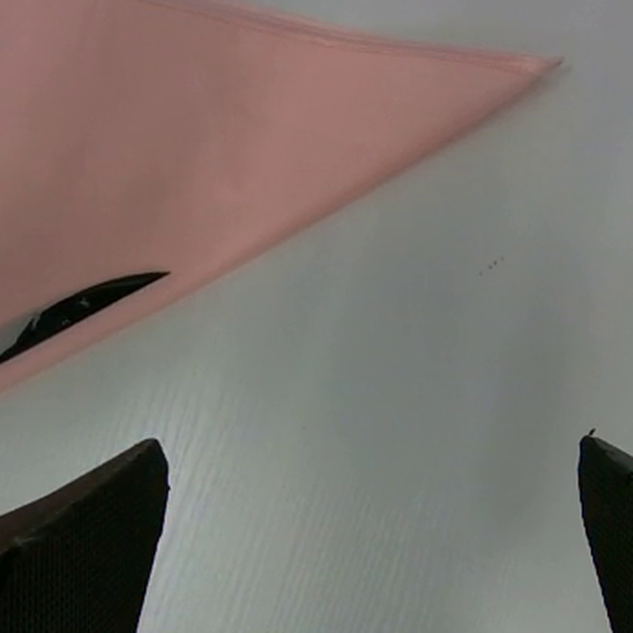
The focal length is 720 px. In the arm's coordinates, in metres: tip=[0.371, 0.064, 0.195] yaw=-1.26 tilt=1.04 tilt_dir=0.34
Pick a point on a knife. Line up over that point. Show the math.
Knife: at (28, 332)
Spot straight below the gripper: (392, 466)
Offset right in the image ≈ -0.177 m
Offset up in the image ≈ 0.065 m
Image right, in the arm's axes = (cos(yaw), sin(yaw)) = (cos(-1.26), sin(-1.26)) = (0.306, -0.952)
Image up, in the arm's axes = (-sin(yaw), cos(yaw)) = (0.952, 0.306)
Move = offset right · image right + offset up · image up = -0.177 · (0.306, -0.952) + 0.065 · (0.952, 0.306) = (0.008, 0.188) m
Goal = tip + move = (0.371, 0.064) + (0.008, 0.188) = (0.379, 0.252) m
Length of the move = √(0.008² + 0.188²) = 0.188 m
Lined up to begin with (within 0.02 m)? 0.188 ≥ 0.02, so no
